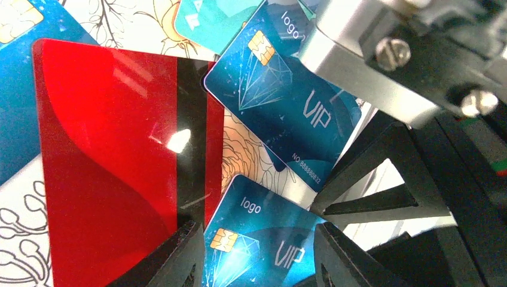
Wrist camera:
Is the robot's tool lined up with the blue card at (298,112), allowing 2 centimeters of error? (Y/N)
N
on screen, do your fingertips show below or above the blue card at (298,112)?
below
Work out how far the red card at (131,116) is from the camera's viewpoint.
~7.8 centimeters
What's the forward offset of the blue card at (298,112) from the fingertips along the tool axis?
~4.1 centimeters
